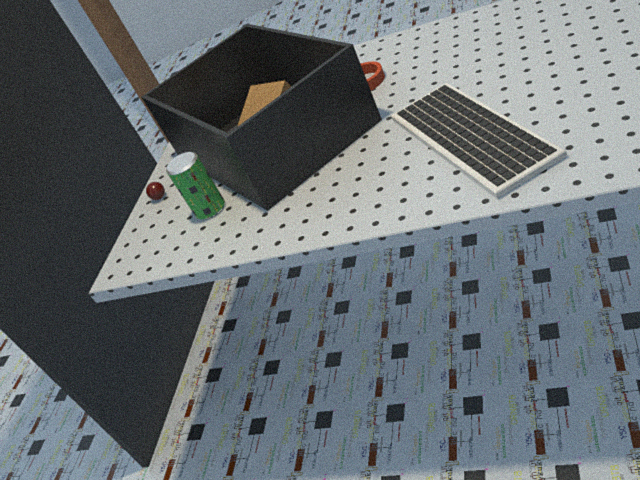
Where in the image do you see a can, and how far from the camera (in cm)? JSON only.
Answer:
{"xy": [195, 185], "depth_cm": 126.7}

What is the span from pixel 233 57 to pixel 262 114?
1.377ft

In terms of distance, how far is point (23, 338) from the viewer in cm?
142.3

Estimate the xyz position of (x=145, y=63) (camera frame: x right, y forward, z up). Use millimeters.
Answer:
(-748, 2896, 756)

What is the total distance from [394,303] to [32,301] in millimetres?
895

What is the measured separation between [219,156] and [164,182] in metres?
0.279

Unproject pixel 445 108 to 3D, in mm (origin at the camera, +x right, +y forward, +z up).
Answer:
(233, 1256, 244)

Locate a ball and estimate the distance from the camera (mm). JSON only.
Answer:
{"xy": [155, 190], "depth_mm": 1426}

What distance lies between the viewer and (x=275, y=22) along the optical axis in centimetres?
373.2

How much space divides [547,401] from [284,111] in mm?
822

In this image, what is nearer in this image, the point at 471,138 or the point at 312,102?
the point at 471,138

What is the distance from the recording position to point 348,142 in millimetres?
1314

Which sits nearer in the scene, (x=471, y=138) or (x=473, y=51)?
(x=471, y=138)

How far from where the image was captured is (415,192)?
1.130m

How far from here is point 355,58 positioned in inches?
49.45

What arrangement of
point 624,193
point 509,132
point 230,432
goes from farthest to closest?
1. point 230,432
2. point 509,132
3. point 624,193

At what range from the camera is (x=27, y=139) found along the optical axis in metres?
1.539

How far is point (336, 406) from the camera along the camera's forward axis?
64.39 inches

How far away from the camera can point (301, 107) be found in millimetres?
1224
